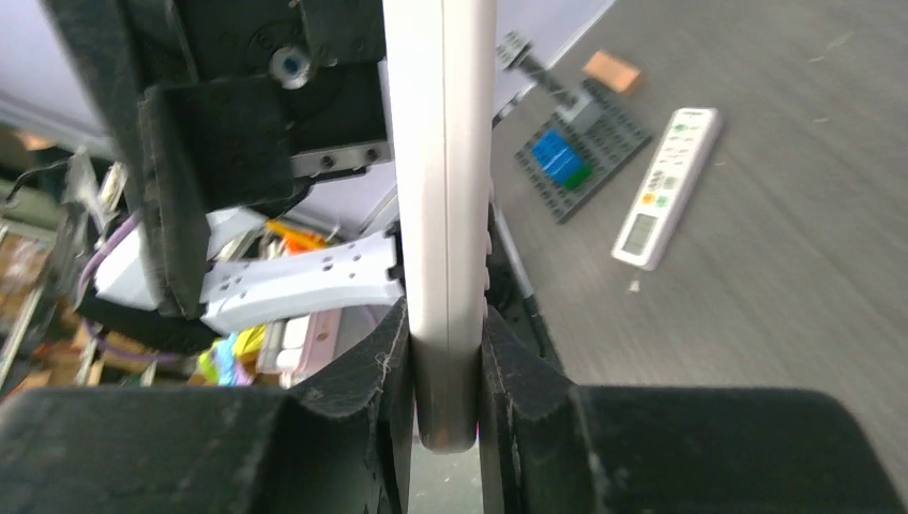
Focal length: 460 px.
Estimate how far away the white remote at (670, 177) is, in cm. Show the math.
True size ≈ 14.9 cm
Edge pixels: (632, 264), (702, 108)
Size in the image = sqrt((702 - 632)^2 + (264 - 108)^2) = 171 px
Distance = focal length * true size / size in the image = 460 * 14.9 / 171 = 40.1 cm
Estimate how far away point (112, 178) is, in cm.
60.6
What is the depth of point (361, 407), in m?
0.07
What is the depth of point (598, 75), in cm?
51.2
